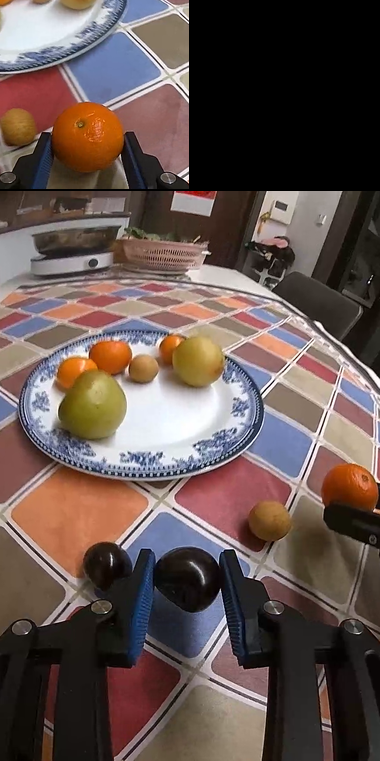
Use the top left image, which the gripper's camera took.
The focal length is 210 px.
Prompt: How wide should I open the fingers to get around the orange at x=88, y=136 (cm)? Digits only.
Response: 3.7

